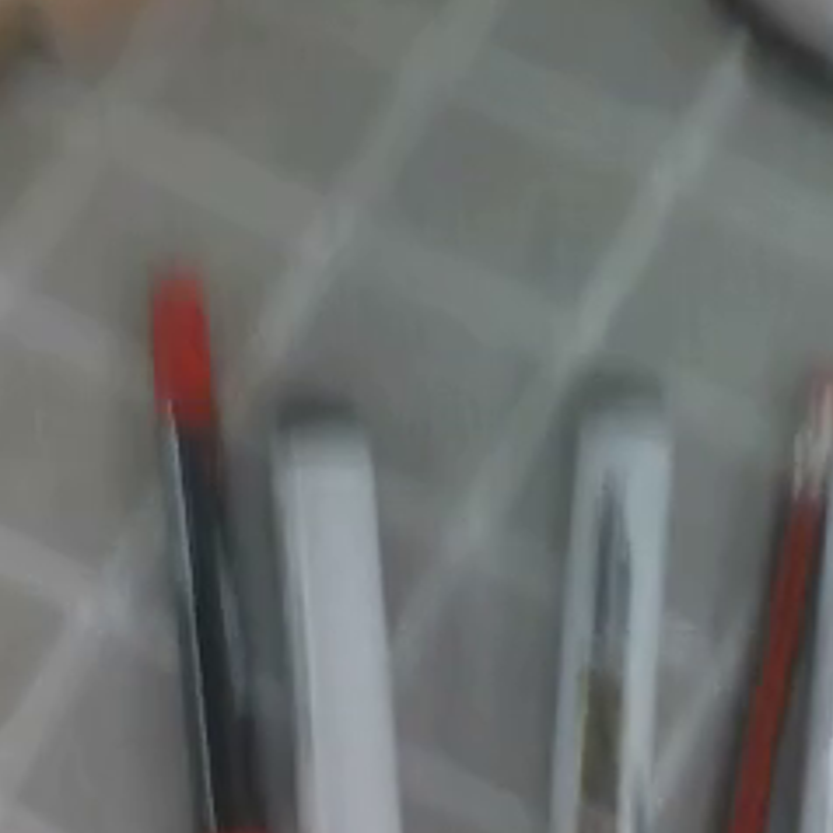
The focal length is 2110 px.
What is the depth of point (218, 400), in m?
0.360
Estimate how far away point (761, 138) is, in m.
0.368
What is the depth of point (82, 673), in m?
0.350
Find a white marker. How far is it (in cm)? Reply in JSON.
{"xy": [621, 509], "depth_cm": 33.7}
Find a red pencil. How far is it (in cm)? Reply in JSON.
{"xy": [831, 400], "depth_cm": 34.8}
